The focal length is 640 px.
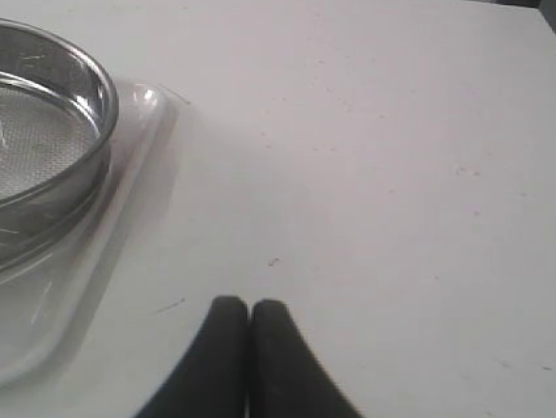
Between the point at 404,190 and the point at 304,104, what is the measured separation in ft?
0.374

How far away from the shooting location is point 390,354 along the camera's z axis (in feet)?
1.033

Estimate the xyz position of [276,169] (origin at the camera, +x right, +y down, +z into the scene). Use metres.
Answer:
(-0.001, -0.026, 0.418)

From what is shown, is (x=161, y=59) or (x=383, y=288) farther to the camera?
(x=161, y=59)

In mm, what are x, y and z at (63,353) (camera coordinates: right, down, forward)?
(-97, 65, 293)

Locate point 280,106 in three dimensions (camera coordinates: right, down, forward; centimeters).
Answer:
(0.2, -7.7, 48.0)

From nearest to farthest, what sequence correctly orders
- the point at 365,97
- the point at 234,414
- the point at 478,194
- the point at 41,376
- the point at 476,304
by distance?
the point at 234,414
the point at 41,376
the point at 476,304
the point at 478,194
the point at 365,97

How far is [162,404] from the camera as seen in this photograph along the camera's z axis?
0.082m

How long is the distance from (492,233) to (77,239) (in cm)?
24.0

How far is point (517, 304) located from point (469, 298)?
25 mm

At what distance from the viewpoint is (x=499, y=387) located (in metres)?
0.308

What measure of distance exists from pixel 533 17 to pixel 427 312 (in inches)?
17.87

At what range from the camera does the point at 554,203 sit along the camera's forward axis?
1.388 ft

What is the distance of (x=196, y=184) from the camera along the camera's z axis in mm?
398

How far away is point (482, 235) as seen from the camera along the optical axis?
0.391m

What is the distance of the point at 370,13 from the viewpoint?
24.94 inches

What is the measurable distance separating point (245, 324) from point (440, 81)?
468 millimetres

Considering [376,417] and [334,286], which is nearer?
[376,417]

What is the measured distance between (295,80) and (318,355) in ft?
0.872

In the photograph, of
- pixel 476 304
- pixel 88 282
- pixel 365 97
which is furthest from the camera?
pixel 365 97

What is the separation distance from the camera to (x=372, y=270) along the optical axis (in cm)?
35.7

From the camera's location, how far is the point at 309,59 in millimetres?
543

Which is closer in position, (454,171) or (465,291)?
(465,291)
